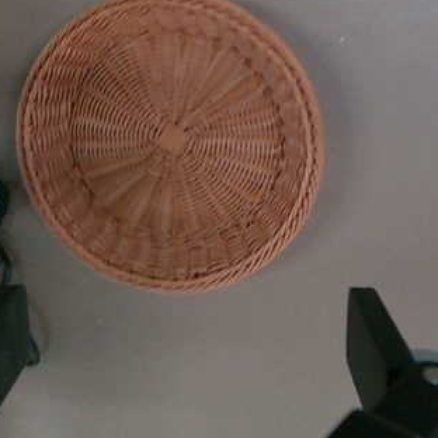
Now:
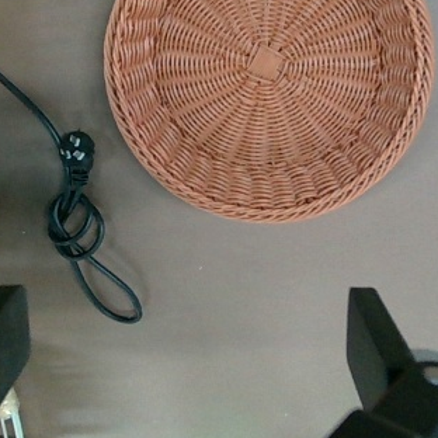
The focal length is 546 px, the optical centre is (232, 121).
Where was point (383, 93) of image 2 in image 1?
[281, 180]
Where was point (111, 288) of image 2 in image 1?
hidden
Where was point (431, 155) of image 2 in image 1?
[327, 242]
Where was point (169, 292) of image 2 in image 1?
[68, 341]
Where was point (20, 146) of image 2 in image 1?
out of view
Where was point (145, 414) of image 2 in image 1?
out of view
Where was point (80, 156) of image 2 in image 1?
out of view
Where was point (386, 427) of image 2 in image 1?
on the gripper
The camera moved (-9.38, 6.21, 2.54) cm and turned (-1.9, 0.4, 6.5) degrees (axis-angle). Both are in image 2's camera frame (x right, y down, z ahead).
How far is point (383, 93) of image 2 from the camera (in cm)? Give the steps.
Match in image 1: (281, 180)
Lens distortion: small
Without the rotation = (281, 180) rotated by (1.9, -0.4, -6.5) degrees = (282, 156)
Parallax in x = 282 - 383 = -101 px
Pixels from centre = 282 - 232 = 50 px
Depth = (focal length * move right - pixels from centre * move ahead) / parallax = (546 * (-9.38) - 50 * 2.54) / (-101) = (-5121.48 - 127) / (-101) = -5248.48 / (-101) = 52.0 cm
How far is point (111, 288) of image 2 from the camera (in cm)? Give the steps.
Match in image 1: hidden, so can't triangulate
Depth by eye: about 61.1 cm
